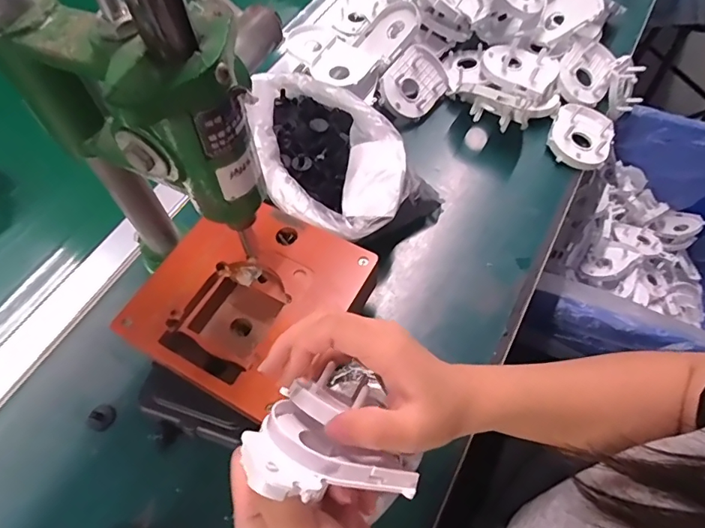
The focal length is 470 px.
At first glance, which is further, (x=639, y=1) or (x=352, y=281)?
(x=639, y=1)

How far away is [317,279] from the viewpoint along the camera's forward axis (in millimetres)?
369

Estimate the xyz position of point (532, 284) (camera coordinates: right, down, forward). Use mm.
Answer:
(167, 19, 437)

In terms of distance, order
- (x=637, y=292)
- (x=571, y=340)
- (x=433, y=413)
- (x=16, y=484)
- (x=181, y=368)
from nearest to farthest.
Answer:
(x=433, y=413) → (x=181, y=368) → (x=16, y=484) → (x=571, y=340) → (x=637, y=292)

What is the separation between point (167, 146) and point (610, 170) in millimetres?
746

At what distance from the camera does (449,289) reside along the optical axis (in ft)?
1.428

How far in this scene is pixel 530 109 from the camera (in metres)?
0.519

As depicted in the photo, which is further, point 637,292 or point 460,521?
point 637,292

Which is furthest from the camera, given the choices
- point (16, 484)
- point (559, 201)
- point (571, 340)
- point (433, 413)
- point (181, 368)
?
point (571, 340)

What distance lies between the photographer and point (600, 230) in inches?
28.03

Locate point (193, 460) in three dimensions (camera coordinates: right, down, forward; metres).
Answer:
(-0.124, 0.154, 0.367)

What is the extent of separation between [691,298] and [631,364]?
1.847ft

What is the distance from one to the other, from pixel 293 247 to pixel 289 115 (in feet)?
0.592

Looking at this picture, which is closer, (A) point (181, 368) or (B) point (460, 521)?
(A) point (181, 368)

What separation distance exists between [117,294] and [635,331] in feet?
1.870

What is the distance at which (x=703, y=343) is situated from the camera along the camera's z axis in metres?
0.543

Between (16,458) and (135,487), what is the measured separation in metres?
0.110

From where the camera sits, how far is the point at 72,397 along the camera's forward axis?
0.406 metres

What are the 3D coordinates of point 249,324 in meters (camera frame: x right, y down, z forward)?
(-0.085, 0.050, 0.386)

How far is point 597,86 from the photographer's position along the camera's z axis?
1.741 feet

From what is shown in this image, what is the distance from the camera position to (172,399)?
0.369 meters

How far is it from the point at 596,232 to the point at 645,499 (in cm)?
53.9

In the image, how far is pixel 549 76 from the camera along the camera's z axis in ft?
1.699
